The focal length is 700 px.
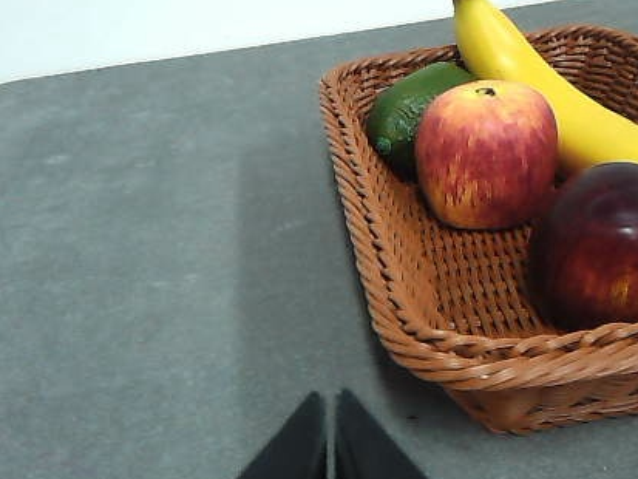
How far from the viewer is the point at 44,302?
371 millimetres

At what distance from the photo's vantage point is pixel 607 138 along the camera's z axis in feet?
1.124

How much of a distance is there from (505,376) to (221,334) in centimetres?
16.0

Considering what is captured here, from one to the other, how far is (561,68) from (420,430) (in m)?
0.278

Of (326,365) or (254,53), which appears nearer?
(326,365)

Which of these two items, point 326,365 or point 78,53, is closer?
point 326,365

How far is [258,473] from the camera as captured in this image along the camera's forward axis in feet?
0.303

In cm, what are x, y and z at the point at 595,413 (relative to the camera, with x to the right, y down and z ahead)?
(9.9, 6.2, 25.0)

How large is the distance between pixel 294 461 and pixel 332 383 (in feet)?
0.658

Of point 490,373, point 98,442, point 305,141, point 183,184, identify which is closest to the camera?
point 490,373

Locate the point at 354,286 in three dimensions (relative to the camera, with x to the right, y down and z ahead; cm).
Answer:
(1.8, 2.4, 35.0)

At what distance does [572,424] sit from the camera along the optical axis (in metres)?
0.261

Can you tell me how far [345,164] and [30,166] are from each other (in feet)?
0.978

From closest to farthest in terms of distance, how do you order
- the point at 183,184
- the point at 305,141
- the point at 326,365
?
the point at 326,365 < the point at 183,184 < the point at 305,141

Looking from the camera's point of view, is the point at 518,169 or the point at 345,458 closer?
the point at 345,458

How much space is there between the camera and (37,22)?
67.9 cm

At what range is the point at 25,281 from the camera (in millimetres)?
389

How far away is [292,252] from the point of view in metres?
0.384

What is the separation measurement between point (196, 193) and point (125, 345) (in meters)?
0.146

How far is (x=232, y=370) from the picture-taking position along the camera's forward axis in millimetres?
309

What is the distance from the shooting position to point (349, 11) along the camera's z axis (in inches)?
27.75

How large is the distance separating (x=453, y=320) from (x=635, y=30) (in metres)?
0.443

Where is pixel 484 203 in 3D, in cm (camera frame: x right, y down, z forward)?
(7.9, -1.7, 33.5)
